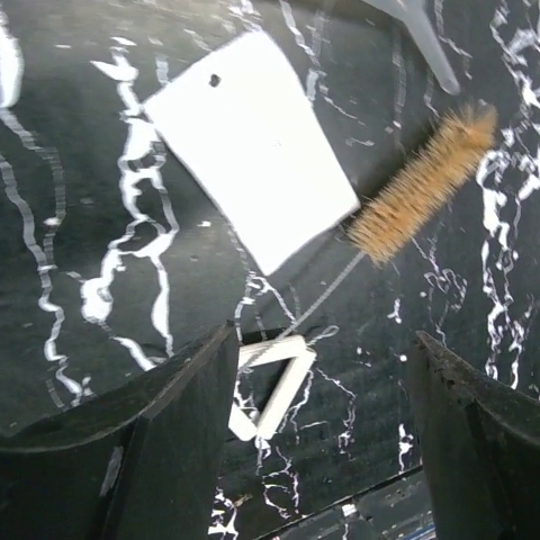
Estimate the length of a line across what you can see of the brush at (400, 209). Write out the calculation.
True size ≈ 16.6 cm
Opposite edges: (287, 336), (492, 107)
Size in pixels = √((492 - 287)² + (336 - 107)²) = 307 px
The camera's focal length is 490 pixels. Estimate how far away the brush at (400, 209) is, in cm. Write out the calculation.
Depth = focal length × true size / size in pixels = 490 × 16.6 / 307 = 26.5 cm
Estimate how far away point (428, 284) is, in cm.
28.9
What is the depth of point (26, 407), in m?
0.214
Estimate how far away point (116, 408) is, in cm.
8.3
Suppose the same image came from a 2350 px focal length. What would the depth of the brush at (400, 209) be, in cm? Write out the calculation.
Depth = focal length × true size / size in pixels = 2350 × 16.6 / 307 = 127.1 cm
